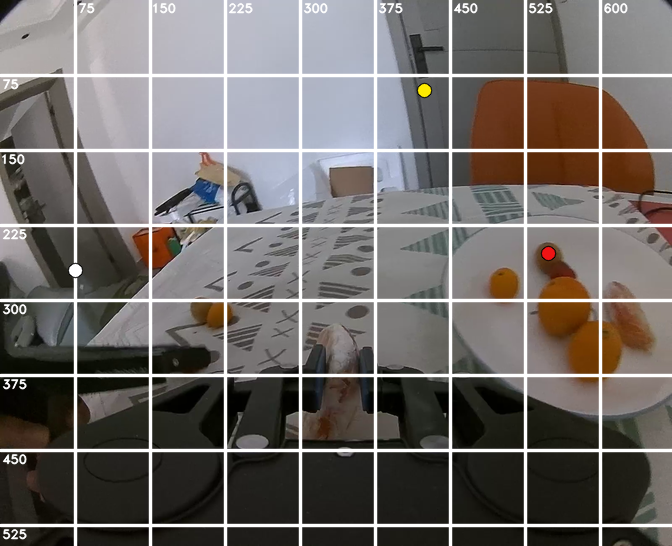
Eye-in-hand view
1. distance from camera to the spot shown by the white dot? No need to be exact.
about 2324 mm
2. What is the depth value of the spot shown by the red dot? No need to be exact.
about 228 mm
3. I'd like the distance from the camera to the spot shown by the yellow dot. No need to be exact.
about 1320 mm
